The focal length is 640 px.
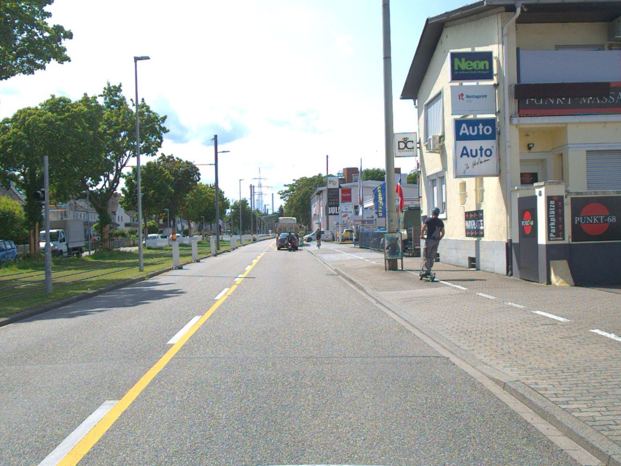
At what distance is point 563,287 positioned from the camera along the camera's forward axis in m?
14.2

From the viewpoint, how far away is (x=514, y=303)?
1219 centimetres

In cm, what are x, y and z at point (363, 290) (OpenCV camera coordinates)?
(141, 146, 1707)

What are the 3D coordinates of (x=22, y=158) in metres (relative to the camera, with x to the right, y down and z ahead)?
(-17.59, -4.32, 38.80)

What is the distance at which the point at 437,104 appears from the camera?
83.5 ft

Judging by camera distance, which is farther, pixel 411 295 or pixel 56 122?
pixel 56 122

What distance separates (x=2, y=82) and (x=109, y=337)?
60.3ft

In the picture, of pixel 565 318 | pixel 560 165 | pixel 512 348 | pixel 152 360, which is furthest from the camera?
pixel 560 165

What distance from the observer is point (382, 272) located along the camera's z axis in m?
21.9

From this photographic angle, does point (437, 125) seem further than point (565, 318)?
Yes

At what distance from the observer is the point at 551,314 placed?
1049cm

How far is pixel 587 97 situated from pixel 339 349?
42.9 feet

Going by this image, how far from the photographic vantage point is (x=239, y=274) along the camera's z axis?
2328 cm

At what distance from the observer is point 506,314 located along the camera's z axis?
35.3 feet

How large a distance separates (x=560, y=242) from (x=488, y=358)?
8.59 metres

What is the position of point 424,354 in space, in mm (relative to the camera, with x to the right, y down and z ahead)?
(1367, 1398, 7759)

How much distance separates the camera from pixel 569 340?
821 centimetres

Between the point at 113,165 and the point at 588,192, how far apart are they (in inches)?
1674

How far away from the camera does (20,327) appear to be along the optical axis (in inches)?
437

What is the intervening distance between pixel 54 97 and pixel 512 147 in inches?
1182

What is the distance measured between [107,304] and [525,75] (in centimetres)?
1256

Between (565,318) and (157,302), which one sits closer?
(565,318)

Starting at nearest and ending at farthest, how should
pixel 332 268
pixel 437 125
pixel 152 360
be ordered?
pixel 152 360, pixel 437 125, pixel 332 268
